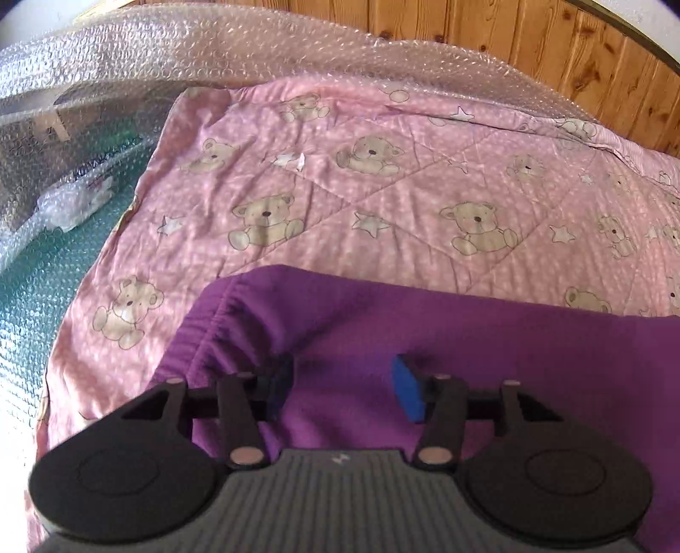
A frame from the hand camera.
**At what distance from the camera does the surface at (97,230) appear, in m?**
0.258m

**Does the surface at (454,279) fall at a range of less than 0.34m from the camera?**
Yes

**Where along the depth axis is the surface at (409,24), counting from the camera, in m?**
0.258m

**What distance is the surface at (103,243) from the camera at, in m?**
0.246m

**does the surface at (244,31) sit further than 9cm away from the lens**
Yes

